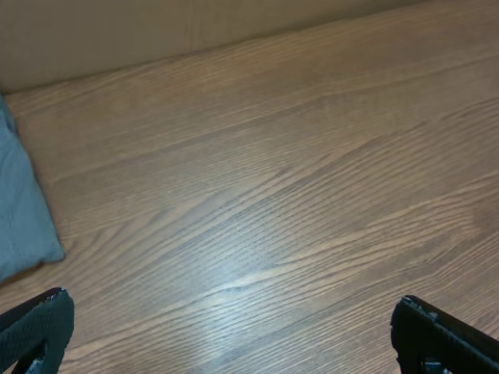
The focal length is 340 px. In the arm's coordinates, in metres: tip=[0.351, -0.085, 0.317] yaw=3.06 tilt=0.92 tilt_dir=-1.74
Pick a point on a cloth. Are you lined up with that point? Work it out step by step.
Cloth: pixel (8, 242)
Going straight down, the gripper lands at: (201, 341)
Gap right in the image ≈ -0.212 m
Gap up in the image ≈ 0.093 m
Image right, in the arm's axes = (cos(yaw), sin(yaw)) = (cos(3.06), sin(3.06)) = (-0.997, 0.082)
Image up, in the arm's axes = (-sin(yaw), cos(yaw)) = (-0.082, -0.997)
Move = gap right * image right + gap up * image up = -0.212 * (-0.997, 0.082) + 0.093 * (-0.082, -0.997) = (0.204, -0.110) m
New position = tip + move = (0.351, -0.085) + (0.204, -0.110) = (0.555, -0.195) m
Length of the move = sqrt(0.204^2 + (-0.110)^2) = 0.232 m
Lined up (within 0.02 m)? 0.232 >= 0.02, so no
